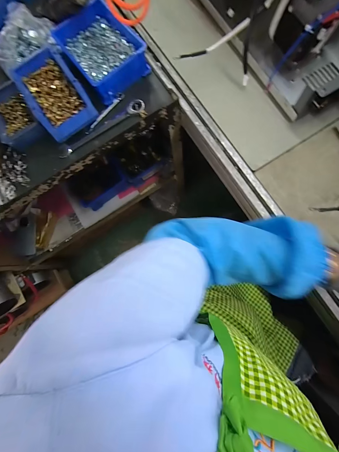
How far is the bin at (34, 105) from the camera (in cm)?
48.9
